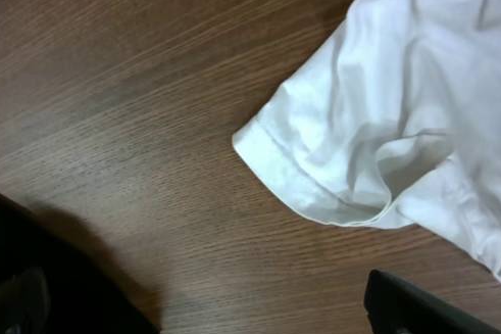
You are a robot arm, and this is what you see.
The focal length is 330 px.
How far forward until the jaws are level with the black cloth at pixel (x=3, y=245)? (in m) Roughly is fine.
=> 0.13 m
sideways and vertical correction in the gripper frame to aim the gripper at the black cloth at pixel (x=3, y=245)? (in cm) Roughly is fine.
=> 16 cm to the left; 9 cm down
